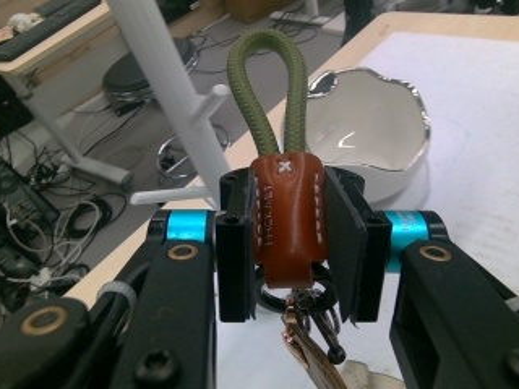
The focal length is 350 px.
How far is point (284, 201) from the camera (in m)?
0.096
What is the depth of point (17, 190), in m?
1.372
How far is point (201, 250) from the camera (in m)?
0.074
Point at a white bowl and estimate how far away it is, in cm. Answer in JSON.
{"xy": [365, 117], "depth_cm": 36.0}
